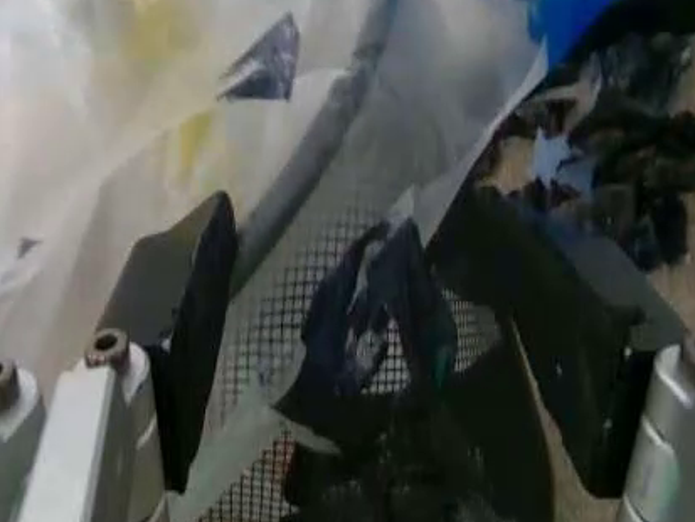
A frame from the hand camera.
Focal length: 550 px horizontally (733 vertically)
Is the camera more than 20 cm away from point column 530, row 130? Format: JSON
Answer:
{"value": true}
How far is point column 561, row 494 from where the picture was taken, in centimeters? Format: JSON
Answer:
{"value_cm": 33.7}
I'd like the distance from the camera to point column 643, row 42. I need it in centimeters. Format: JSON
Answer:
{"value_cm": 45.0}
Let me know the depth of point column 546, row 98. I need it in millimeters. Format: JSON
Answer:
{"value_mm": 489}
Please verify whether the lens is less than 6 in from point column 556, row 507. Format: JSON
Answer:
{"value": false}
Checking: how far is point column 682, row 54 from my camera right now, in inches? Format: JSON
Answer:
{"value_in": 17.0}
